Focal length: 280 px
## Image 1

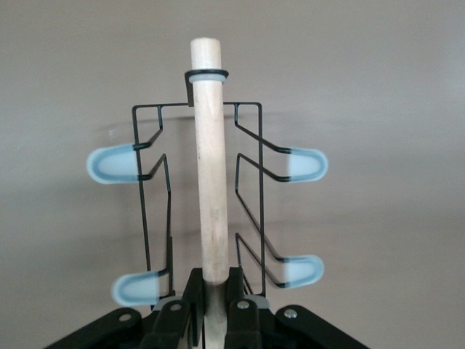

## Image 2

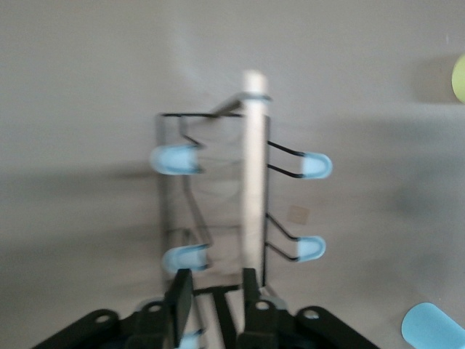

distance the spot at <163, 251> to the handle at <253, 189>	20.2 centimeters
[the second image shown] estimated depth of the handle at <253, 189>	20.1 centimeters
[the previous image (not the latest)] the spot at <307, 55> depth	35.9 centimeters
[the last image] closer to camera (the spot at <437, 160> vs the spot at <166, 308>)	The spot at <166, 308>
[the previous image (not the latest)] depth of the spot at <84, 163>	35.1 centimeters
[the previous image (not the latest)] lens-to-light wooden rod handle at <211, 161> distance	13.5 centimeters
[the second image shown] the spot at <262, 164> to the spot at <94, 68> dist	23.3 centimeters
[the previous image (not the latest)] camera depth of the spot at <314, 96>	36.5 centimeters
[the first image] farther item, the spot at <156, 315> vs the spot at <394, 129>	The spot at <394, 129>
